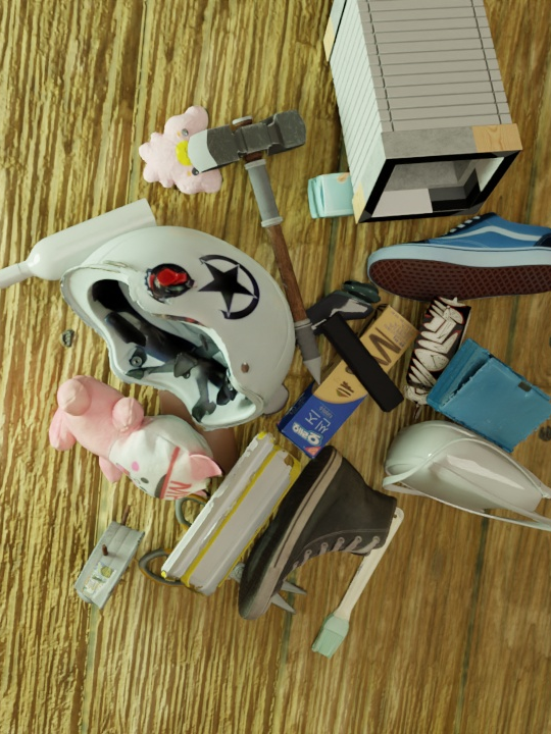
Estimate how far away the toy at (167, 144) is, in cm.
109.6
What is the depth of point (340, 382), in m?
1.13
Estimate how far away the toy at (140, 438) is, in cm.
110.0
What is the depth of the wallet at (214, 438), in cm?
116.1
